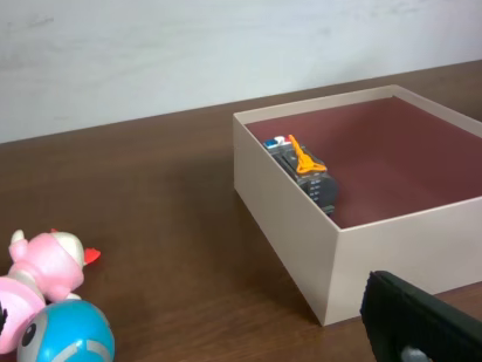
If the camera were level and pointing due south, would the pink toy be toward the west or east?
east

Which side edge of the image is the blue ball close to, right or left?
left

